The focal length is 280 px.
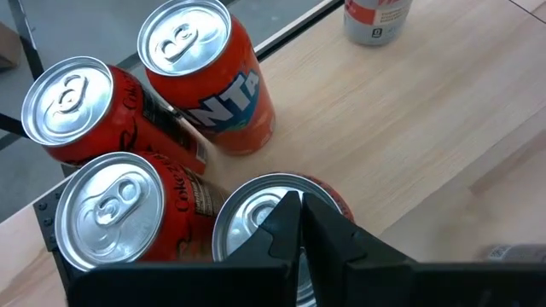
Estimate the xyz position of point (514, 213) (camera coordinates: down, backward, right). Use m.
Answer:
(0.051, -0.244, 0.214)

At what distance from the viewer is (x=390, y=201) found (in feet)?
0.727

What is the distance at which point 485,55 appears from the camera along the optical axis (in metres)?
0.245

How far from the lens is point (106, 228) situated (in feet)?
0.398

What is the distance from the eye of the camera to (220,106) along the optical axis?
0.162 m

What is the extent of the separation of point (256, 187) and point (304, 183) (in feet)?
0.069

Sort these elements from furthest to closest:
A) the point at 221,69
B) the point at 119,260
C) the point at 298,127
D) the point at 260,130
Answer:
the point at 298,127 → the point at 260,130 → the point at 221,69 → the point at 119,260

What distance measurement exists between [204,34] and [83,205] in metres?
0.104

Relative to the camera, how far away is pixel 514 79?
0.235 metres

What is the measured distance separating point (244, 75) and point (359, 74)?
5.59 inches

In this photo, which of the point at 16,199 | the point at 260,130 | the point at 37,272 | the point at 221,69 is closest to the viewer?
the point at 221,69

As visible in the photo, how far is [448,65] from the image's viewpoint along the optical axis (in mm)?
248

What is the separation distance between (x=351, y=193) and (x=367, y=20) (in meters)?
0.147

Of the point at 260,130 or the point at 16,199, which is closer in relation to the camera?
the point at 260,130

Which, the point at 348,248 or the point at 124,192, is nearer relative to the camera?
the point at 348,248

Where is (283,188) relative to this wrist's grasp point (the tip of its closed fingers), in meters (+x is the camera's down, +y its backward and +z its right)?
(-0.005, -0.008, -0.007)

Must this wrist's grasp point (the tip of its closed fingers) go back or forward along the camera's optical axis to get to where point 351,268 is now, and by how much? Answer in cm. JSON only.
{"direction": "back", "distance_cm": 5.4}

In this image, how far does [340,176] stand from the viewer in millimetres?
233

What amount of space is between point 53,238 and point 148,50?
25.2 cm

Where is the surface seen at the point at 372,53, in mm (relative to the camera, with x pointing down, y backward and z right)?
(-98, -263, 93)

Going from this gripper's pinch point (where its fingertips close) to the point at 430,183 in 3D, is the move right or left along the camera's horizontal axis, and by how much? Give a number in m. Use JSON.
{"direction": "right", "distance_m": 0.115}

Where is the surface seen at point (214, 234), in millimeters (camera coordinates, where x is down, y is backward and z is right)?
(34, -118, -26)

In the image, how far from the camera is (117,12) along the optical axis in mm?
1600

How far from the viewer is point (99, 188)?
0.417ft

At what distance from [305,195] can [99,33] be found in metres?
1.925

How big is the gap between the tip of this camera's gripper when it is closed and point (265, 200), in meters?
0.016

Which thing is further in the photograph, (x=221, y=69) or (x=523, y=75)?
(x=523, y=75)
